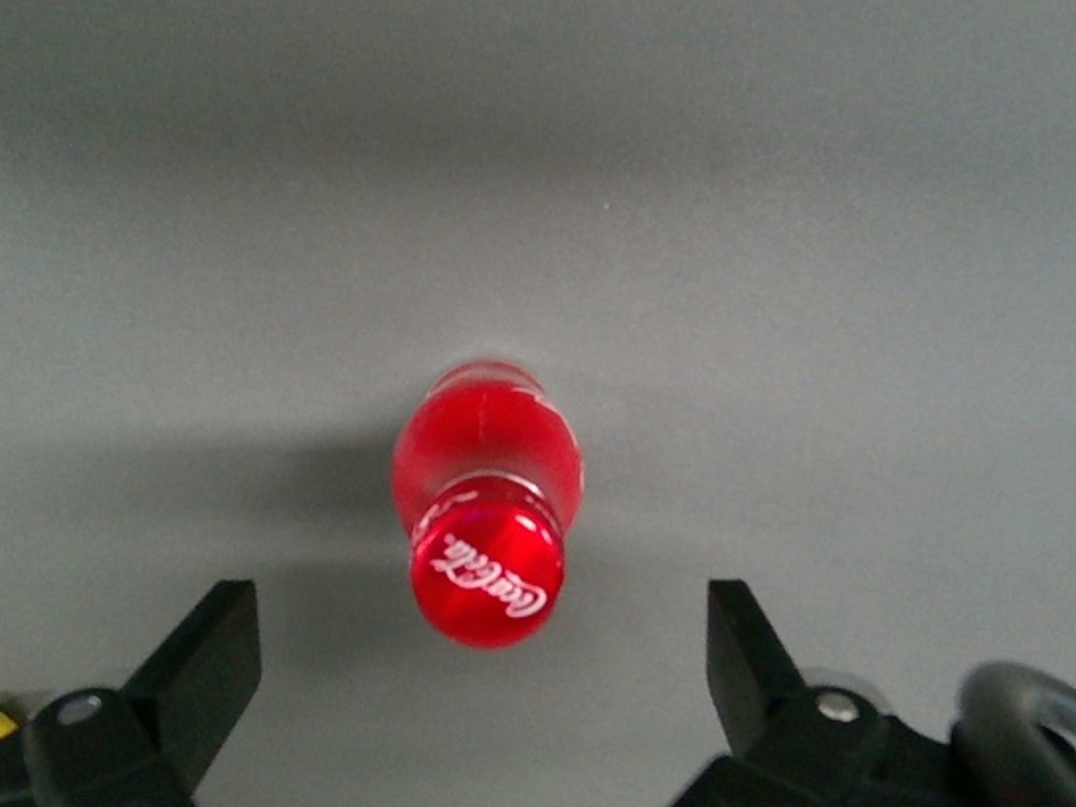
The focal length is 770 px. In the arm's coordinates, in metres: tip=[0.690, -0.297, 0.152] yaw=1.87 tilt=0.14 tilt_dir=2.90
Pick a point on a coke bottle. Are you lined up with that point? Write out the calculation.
Coke bottle: at (485, 501)
Spot straight below the gripper: (473, 595)
Gap right in the picture ≈ 0.002 m
Gap up in the picture ≈ 0.021 m
Picture right, in the arm's axes = (cos(yaw), sin(yaw)) = (cos(1.87), sin(1.87)) = (-0.295, 0.956)
Picture up, in the arm's axes = (-sin(yaw), cos(yaw)) = (-0.956, -0.295)
Move = gap right × picture right + gap up × picture up = 0.002 × (-0.295, 0.956) + 0.021 × (-0.956, -0.295) = (-0.021, -0.004) m
Goal = tip + move = (0.690, -0.297) + (-0.021, -0.004) = (0.669, -0.301) m
Length of the move = √((-0.021)² + (-0.004)²) = 0.021 m
Lined up (within 0.02 m)? 0.021 ≥ 0.02, so no
